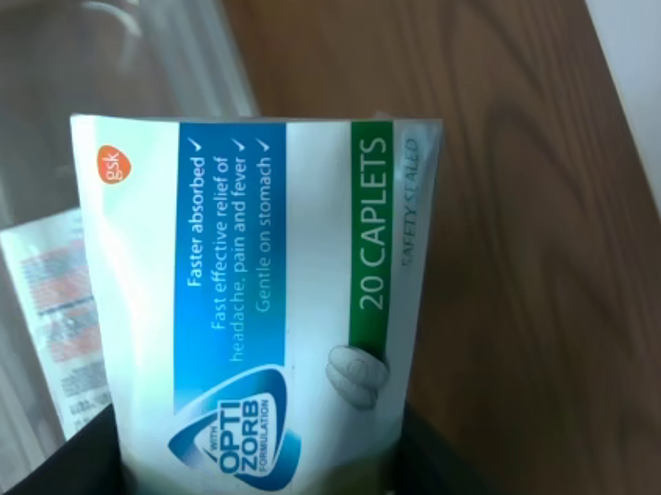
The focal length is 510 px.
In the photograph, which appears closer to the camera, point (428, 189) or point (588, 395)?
point (428, 189)

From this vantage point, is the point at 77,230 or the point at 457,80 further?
the point at 457,80

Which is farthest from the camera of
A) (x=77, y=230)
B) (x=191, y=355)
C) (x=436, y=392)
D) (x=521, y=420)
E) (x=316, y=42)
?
(x=521, y=420)

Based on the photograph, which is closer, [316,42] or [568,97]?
[316,42]

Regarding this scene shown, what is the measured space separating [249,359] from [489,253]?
12.32 inches

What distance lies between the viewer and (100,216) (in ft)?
0.22

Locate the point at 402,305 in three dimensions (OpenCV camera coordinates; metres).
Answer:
(0.010, 0.008, 0.074)

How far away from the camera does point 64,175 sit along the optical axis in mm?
256

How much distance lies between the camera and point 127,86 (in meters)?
0.27

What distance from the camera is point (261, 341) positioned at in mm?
70

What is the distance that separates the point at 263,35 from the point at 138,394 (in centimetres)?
27.7

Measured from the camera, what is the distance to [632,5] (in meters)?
0.36

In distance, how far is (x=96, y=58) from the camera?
10.38 inches

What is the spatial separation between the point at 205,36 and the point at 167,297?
262mm

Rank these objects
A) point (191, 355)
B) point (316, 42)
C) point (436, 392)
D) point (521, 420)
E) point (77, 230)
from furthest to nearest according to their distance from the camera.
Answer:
point (521, 420) → point (436, 392) → point (316, 42) → point (77, 230) → point (191, 355)

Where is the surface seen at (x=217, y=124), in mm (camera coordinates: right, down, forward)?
(-15, -17, 67)

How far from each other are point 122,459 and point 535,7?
0.41m

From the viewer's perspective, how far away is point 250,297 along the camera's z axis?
0.07m

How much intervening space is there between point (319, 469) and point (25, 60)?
0.895 ft

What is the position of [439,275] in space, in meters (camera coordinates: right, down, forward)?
(0.070, 0.018, 0.344)

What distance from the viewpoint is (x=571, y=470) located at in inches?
15.00

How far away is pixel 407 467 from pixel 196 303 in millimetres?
39

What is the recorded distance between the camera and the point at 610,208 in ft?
1.32
